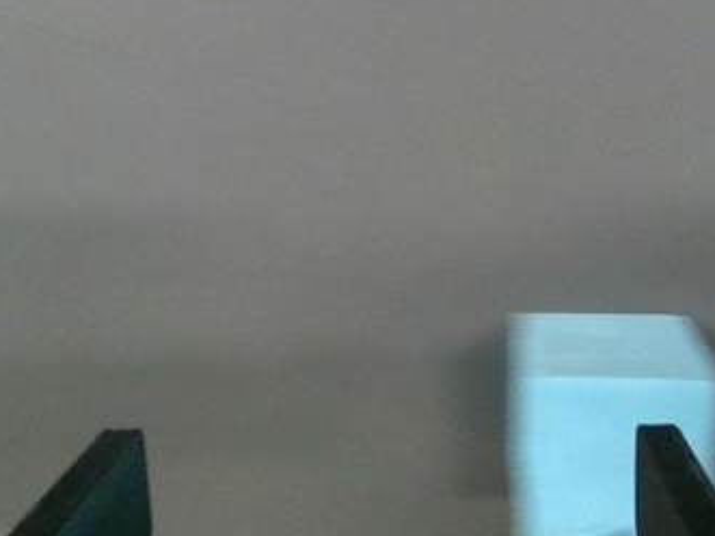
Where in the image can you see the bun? I don't see the bun anywhere in the frame.
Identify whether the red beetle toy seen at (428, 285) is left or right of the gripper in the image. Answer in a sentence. No red beetle toy in view, so I can't say.
